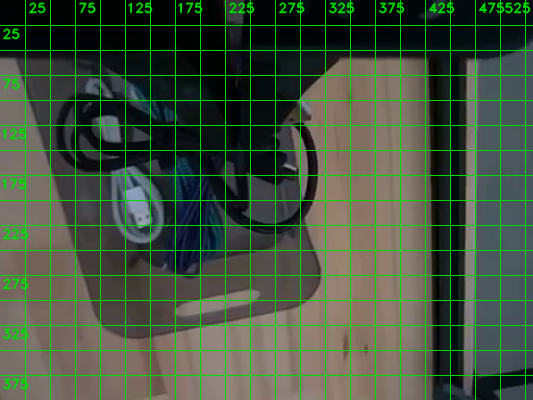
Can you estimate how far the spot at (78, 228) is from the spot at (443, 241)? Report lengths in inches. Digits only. 11.7
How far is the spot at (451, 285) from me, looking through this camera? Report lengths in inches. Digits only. 13.2
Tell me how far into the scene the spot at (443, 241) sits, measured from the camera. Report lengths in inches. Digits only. 12.8
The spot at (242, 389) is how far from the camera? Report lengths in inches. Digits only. 13.7
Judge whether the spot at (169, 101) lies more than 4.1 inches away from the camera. No
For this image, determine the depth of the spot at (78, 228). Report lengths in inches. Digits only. 11.7
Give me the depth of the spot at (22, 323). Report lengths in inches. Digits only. 12.3
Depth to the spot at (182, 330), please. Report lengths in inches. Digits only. 12.9
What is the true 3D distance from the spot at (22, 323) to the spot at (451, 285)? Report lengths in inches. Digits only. 14.3
